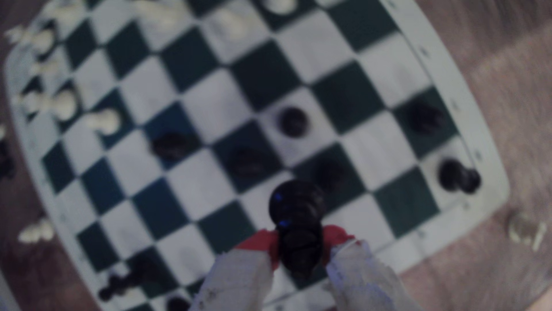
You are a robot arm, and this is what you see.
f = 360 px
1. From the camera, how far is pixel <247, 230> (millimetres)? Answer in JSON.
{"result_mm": 229}
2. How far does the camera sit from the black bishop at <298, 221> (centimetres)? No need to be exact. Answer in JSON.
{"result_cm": 12}
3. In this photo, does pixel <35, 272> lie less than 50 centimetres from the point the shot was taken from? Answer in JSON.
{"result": true}
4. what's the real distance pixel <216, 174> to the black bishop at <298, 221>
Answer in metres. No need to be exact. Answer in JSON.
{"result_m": 0.12}
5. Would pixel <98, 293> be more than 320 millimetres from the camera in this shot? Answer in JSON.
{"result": false}
